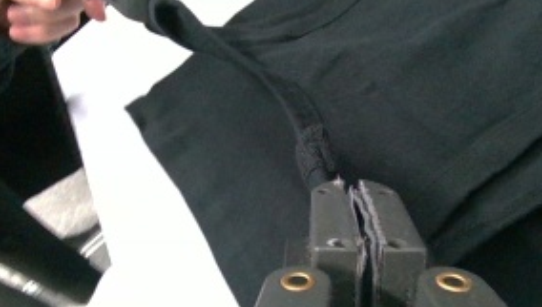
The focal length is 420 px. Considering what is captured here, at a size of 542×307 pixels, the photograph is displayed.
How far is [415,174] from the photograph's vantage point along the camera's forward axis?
0.584 feet

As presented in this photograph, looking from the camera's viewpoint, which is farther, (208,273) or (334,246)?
(208,273)

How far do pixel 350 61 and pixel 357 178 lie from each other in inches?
3.10

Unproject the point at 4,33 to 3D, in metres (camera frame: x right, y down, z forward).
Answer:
(-0.185, -0.083, 0.313)

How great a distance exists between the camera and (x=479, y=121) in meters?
0.176

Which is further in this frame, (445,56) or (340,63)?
(340,63)

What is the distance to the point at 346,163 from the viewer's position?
0.203 m

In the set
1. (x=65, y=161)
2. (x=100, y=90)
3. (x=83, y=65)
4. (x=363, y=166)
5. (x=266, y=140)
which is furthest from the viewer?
(x=65, y=161)

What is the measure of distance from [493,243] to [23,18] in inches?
12.20

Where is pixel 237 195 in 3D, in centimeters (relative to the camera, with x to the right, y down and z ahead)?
(-1.8, 2.3, 23.0)

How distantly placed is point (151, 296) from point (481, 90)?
0.197 m

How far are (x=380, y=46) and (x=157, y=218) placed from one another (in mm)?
166

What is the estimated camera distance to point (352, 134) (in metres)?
0.210

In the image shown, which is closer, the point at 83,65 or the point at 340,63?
the point at 340,63

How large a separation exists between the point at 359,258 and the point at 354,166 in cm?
12.4

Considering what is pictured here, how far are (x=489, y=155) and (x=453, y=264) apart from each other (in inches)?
1.97

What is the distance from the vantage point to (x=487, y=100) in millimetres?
180

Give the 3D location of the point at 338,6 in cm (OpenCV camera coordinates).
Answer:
(4.5, -9.6, 27.5)

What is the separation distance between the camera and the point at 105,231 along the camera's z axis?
0.278 meters

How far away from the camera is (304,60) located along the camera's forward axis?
10.31 inches

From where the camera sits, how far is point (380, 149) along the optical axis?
195 mm

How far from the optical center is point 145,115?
0.328m

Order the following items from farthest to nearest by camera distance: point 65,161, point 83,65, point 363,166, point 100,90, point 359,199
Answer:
point 65,161 > point 83,65 > point 100,90 > point 363,166 > point 359,199
